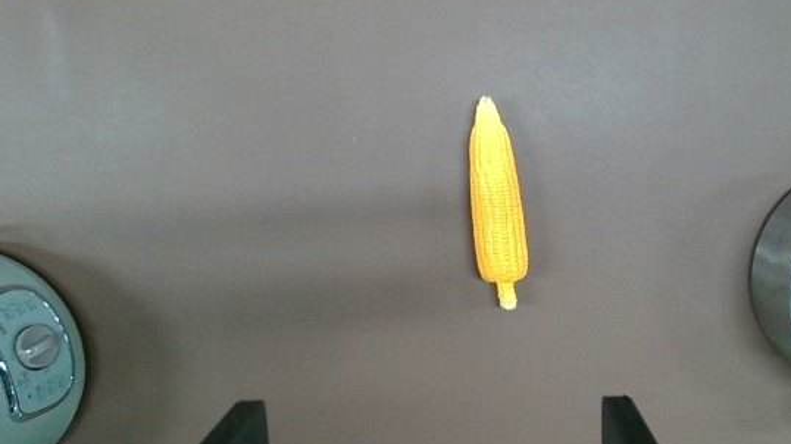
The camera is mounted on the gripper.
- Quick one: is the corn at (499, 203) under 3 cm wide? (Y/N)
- N
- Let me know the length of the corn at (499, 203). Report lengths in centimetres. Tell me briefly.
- close to 21.0 cm
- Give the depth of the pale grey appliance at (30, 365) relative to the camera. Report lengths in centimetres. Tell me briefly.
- Looks like 50.5 cm.
